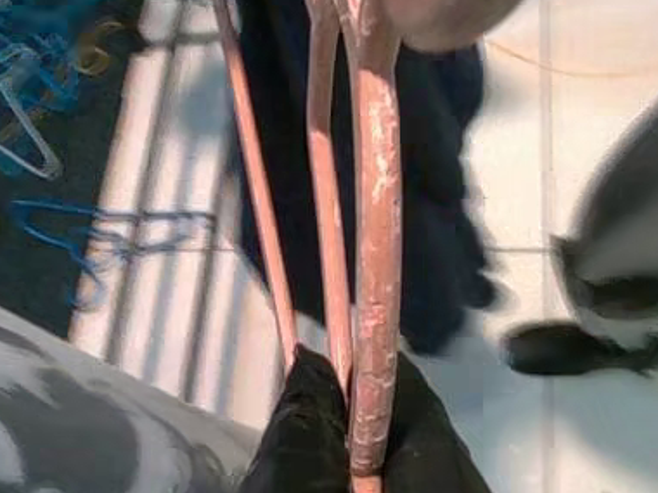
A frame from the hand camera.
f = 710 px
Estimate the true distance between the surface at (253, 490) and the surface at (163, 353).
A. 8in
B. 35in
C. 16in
B.
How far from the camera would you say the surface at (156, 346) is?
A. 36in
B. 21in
A.
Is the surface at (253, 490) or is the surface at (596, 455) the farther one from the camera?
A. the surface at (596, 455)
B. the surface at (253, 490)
A.
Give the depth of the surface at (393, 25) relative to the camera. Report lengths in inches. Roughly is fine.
3in
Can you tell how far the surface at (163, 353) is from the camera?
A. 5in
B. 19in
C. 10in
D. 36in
D.
